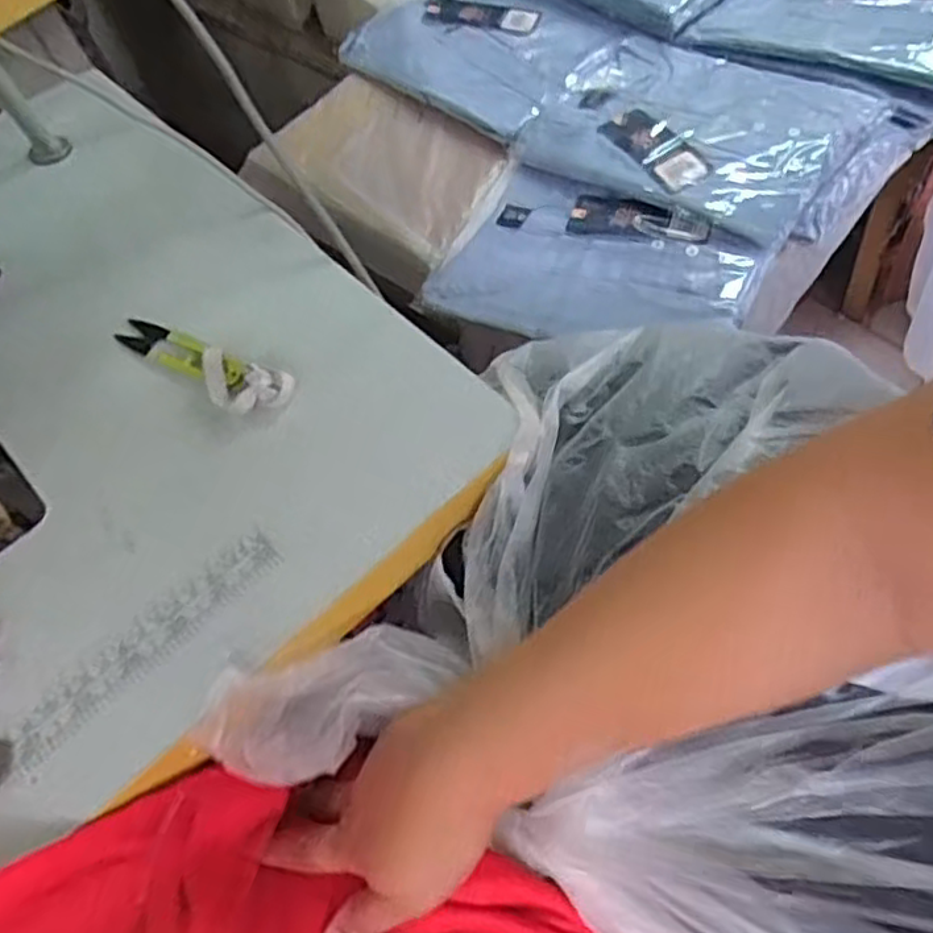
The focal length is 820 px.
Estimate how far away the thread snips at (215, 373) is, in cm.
48.9
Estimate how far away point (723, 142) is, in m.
0.707
